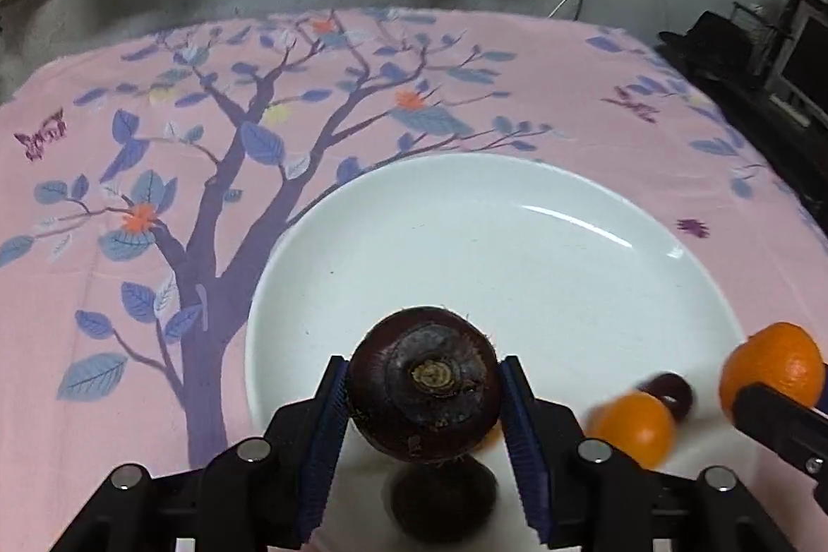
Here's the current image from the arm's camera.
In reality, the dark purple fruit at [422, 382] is 1.6 inches wide.
